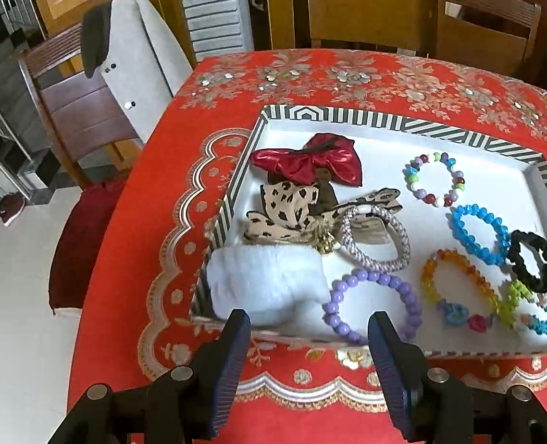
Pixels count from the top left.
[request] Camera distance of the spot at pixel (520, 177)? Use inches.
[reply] I'd estimate 10.0in.
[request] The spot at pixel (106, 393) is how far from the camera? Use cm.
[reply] About 6.5cm.
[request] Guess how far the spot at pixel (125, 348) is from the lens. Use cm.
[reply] Roughly 20.8cm from the viewpoint.
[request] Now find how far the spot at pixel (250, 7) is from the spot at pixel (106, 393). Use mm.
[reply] 1175mm
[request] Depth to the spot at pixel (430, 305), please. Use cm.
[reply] Around 19.5cm.
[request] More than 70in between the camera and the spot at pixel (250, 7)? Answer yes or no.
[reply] no
